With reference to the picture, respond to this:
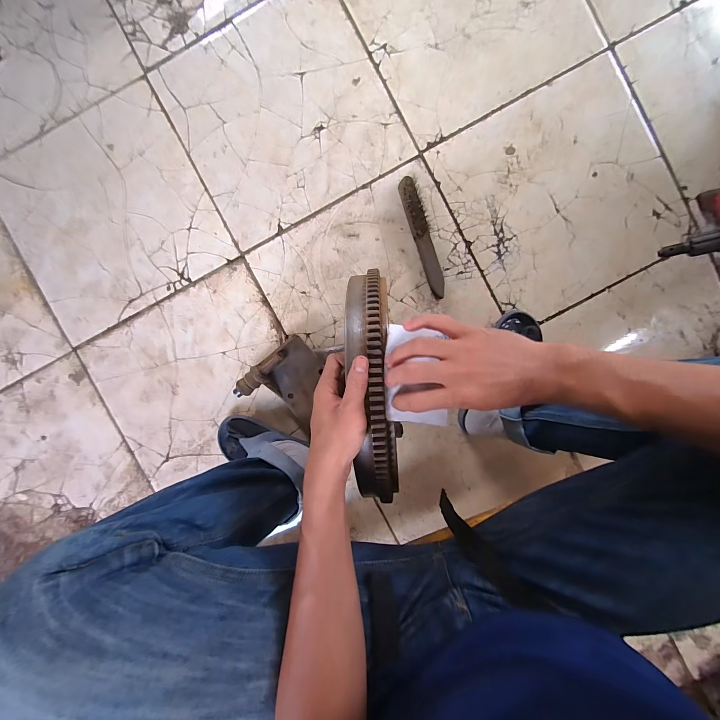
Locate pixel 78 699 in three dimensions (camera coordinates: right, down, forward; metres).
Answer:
(-0.181, 0.219, 0.205)

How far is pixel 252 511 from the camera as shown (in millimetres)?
396

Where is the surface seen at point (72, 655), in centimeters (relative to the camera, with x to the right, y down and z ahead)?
(-18.7, 19.2, 20.7)

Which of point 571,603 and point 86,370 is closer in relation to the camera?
point 571,603

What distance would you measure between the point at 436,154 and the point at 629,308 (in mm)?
482

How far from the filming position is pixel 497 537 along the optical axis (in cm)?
37.5

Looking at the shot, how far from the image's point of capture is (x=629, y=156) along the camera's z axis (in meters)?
0.60

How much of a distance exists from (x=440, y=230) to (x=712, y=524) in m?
0.55

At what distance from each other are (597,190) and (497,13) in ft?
1.23

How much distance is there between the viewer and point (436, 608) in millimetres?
337

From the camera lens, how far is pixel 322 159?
622 mm

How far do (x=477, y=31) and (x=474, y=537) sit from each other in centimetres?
85.7

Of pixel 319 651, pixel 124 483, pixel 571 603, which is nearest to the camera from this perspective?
pixel 319 651

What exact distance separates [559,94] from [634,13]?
0.628ft

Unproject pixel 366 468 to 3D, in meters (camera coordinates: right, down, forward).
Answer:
(0.007, 0.116, 0.340)

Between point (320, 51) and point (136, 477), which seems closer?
point (320, 51)

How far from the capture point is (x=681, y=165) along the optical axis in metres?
0.61

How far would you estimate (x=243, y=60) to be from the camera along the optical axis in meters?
0.61

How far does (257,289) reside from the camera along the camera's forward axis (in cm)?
64.6

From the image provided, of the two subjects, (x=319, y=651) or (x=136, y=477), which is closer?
(x=319, y=651)

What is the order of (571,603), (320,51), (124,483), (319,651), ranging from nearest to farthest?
1. (319,651)
2. (571,603)
3. (320,51)
4. (124,483)

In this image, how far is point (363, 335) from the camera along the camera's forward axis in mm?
332

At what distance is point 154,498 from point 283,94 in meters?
0.72
